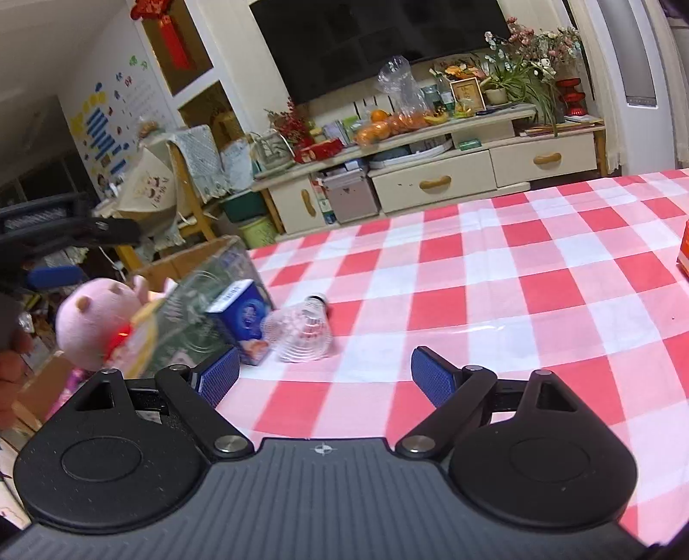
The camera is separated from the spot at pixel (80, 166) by 209 cm.
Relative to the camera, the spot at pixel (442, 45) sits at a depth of 103 cm.
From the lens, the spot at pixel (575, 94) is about 87 cm away.
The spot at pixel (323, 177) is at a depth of 130 cm.
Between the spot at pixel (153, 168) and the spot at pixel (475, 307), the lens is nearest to the spot at pixel (475, 307).
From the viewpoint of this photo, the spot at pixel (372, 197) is 125 cm away.
